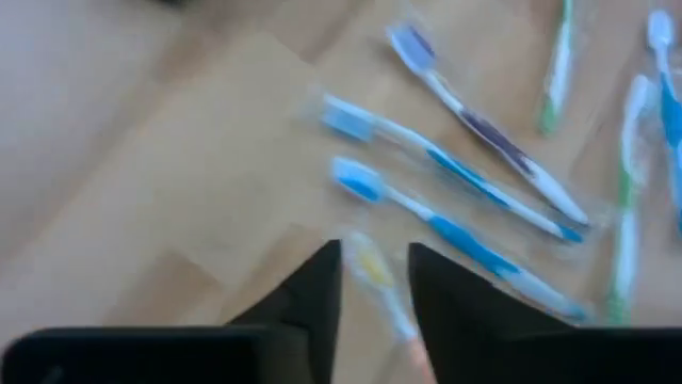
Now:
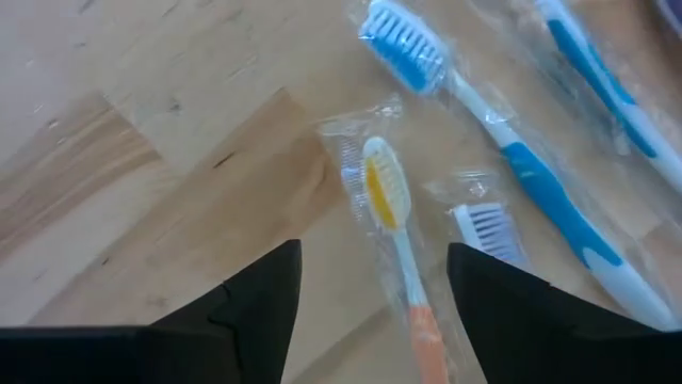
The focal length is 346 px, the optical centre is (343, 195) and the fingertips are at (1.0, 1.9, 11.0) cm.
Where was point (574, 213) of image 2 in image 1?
[483, 249]
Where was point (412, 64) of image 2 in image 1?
[367, 188]
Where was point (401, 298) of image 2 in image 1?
[399, 333]
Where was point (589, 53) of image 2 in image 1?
[453, 162]
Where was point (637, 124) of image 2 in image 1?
[493, 192]
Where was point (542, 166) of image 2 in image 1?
[454, 226]
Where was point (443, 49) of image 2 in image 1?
[378, 175]
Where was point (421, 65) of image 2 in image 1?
[372, 187]
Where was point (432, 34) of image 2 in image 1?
[369, 169]
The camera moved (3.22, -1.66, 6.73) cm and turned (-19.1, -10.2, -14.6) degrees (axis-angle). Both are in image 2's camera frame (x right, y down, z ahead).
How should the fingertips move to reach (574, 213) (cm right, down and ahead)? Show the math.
Same point in image 1: (483, 249)
Lens distortion: small
Without the rotation = (483, 249) rotated by (19.1, 10.2, 14.6) degrees = (553, 178)
Shift in y = 178 - 213 = -35 px
Pixels from centre = 178 - 195 = -17 px
Depth = (focal length · move down - pixels from centre · move ahead) / shift = (346 · (-1.66) - (-17) · 6.73) / (-35) = (-574.36 - (-114.41)) / (-35) = -459.95 / (-35) = 13.1 cm
Right of the camera ≈ 8.9 cm
Down from the camera ≈ 0.7 cm
From the fingertips = (right, down, depth) - fingertips = (8.9, 0.7, 13.1) - (1.0, 1.9, 11.0) = (7.9, -1.2, 2.1) cm
Between the fingers? no
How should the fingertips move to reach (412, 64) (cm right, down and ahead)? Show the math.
Same point in image 1: (367, 188)
Lens distortion: small
Without the rotation = (367, 188) rotated by (19.1, 10.2, 14.6) degrees = (451, 82)
Shift in x = 451 - 412 = 39 px
Pixels from centre = 451 - 343 = 108 px
Depth = (focal length · move right - pixels from centre · move ahead) / shift = (346 · 3.22 - 108 · 6.73) / 39 = (1114.12 - 726.84) / 39 = 387.28 / 39 = 9.9 cm
Right of the camera = (x - centre x) · depth / focal length = (412 - 343) · 9.9 / 346 = 2.0 cm
Down from the camera = (y - centre y) · depth / focal length = (64 - 195) · 9.9 / 346 = -3.7 cm
From the fingertips = (right, down, depth) - fingertips = (2.0, -3.7, 9.9) - (1.0, 1.9, 11.0) = (1.0, -5.6, -1.1) cm
Between the fingers? no
